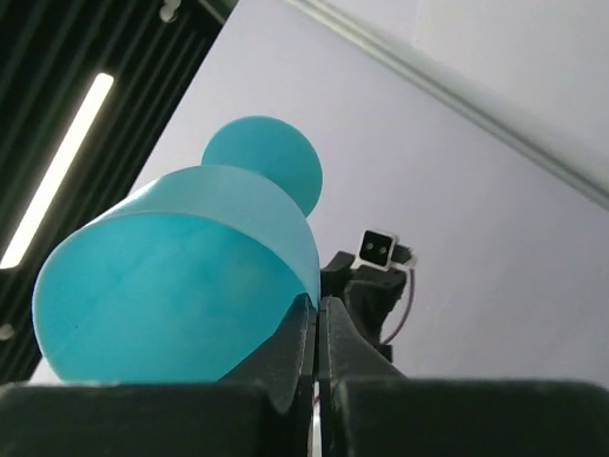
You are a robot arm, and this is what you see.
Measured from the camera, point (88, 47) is 2.224 m away.
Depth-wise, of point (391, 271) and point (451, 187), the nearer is point (391, 271).
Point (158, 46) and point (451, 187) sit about 2.381 m from each other.
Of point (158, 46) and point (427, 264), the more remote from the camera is point (158, 46).
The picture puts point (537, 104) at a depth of 0.620 m.
